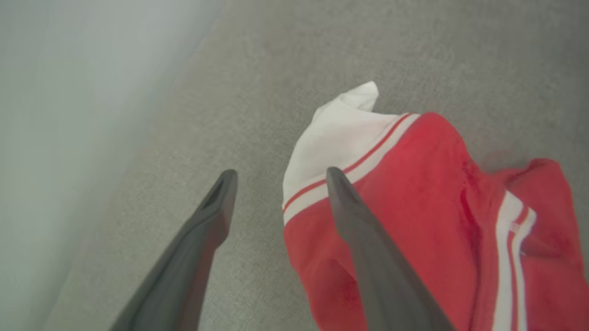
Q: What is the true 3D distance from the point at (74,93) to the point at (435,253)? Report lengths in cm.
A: 41.4
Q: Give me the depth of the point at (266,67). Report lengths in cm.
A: 22.7
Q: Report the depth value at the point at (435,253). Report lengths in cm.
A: 11.7
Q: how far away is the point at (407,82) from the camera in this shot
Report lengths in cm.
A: 19.4
